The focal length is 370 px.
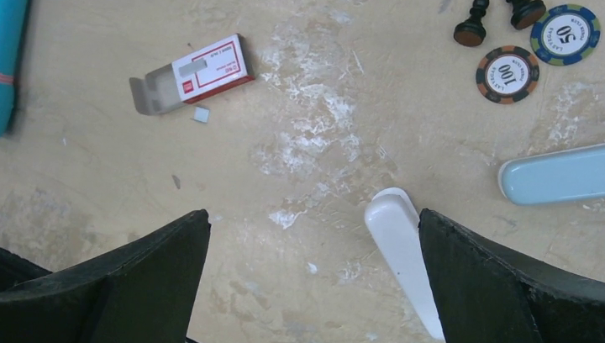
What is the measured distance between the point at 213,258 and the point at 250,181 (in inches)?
3.18

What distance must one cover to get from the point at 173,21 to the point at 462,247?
0.329 m

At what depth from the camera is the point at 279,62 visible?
30.5 cm

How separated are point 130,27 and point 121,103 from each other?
74mm

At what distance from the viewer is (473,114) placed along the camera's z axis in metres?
0.256

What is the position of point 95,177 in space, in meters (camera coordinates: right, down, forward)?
(-0.211, 0.007, 0.377)

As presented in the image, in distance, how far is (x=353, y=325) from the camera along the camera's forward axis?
29.1 centimetres

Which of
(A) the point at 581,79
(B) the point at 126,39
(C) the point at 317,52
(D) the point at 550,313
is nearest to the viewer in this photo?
(D) the point at 550,313

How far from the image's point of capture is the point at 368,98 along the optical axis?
0.281 m

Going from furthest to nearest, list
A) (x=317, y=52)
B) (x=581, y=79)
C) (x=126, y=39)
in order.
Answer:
(x=126, y=39) > (x=317, y=52) > (x=581, y=79)

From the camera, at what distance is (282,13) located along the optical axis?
0.993 ft

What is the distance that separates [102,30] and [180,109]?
0.407ft

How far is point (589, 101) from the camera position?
23.2 cm

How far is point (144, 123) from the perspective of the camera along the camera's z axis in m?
0.354

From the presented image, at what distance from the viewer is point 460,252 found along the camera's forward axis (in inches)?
4.17

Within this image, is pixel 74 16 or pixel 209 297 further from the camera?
pixel 74 16

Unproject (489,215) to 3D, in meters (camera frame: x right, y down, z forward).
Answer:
(0.134, 0.032, 0.255)

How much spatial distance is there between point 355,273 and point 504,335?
0.213 m

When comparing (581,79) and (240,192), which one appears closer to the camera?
(581,79)

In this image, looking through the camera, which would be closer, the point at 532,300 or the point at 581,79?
the point at 532,300

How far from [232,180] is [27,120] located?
262mm

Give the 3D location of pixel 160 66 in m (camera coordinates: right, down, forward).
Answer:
(-0.134, -0.098, 0.346)

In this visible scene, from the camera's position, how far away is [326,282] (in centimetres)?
29.7
